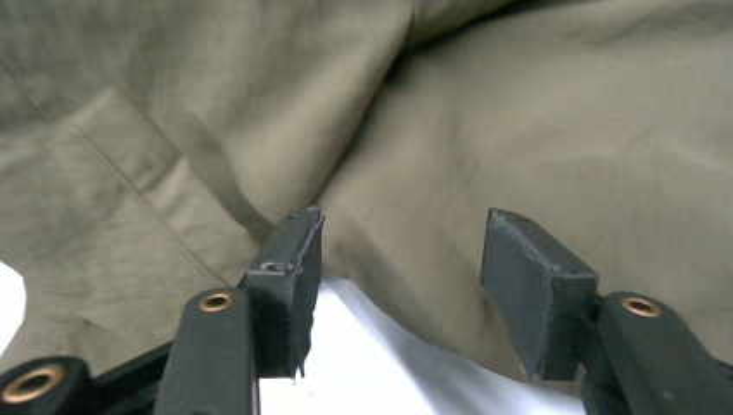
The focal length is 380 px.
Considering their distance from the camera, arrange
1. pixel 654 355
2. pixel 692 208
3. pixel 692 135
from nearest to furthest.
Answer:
pixel 654 355, pixel 692 208, pixel 692 135

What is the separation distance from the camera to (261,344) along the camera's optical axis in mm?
72

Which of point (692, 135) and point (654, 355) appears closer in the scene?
point (654, 355)

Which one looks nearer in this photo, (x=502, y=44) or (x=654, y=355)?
(x=654, y=355)

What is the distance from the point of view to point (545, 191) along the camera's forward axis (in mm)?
150

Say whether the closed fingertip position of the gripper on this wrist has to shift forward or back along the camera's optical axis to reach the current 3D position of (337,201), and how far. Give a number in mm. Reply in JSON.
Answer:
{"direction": "forward", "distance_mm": 43}

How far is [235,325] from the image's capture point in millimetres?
61

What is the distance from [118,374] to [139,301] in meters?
0.102

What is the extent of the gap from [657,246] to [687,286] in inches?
0.61

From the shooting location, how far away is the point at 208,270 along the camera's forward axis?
150 mm

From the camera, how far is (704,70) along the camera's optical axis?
0.530ft

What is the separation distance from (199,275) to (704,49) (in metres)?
0.237

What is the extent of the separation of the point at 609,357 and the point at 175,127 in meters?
0.152

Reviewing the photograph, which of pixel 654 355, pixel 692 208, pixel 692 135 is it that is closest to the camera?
pixel 654 355

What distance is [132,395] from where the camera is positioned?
61 millimetres

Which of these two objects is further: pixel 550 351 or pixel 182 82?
pixel 182 82

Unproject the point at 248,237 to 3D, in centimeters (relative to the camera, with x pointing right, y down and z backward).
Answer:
(-4.8, 1.2, -15.5)

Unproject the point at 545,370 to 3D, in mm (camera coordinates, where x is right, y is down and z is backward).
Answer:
(36, 32, -74)

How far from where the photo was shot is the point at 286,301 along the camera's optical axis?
71 mm

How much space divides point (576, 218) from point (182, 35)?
174 mm

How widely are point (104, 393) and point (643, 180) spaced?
0.558 ft

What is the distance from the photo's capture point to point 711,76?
0.523 ft

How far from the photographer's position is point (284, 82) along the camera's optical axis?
0.488 ft

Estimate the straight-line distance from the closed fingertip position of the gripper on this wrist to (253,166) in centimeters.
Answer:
7.1

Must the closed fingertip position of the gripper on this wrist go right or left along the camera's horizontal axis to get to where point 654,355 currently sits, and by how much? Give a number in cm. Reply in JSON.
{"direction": "right", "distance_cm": 3.4}

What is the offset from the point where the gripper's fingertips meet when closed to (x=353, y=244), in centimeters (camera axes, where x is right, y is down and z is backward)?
(-1.3, 0.5, -3.0)

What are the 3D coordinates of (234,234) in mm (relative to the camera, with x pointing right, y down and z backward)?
(-54, 10, -153)
